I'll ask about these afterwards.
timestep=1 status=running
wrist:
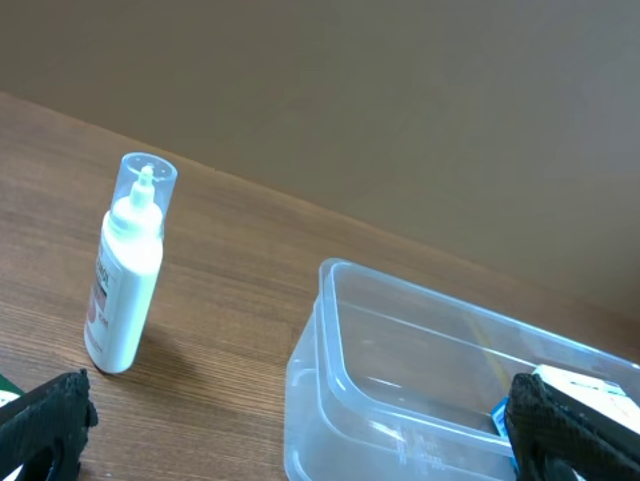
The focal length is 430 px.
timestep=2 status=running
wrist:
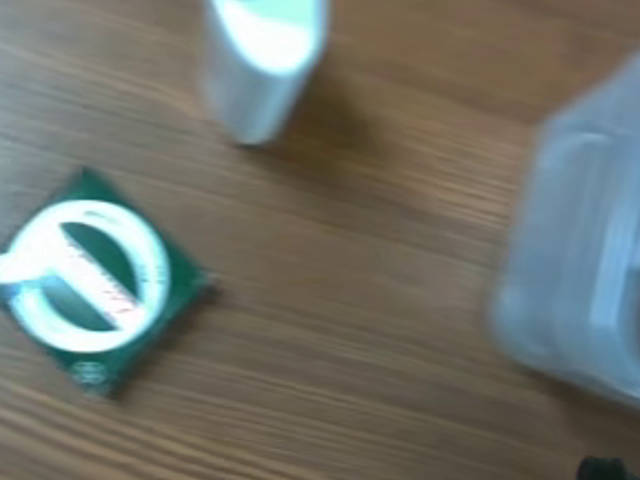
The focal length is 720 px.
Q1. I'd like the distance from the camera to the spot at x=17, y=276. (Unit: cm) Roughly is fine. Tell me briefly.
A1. About 25cm from the camera.

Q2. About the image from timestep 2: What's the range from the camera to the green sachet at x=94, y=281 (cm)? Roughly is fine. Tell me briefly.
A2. 26cm or so.

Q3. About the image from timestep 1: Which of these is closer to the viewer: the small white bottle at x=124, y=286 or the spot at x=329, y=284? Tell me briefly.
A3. The small white bottle at x=124, y=286, I think.

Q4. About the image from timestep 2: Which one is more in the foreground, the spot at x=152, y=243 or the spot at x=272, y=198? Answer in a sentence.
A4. The spot at x=152, y=243 is closer to the camera.

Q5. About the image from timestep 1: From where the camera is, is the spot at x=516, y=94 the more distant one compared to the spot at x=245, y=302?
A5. yes

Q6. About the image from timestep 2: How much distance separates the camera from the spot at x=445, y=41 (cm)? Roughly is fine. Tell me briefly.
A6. Approximately 33cm.

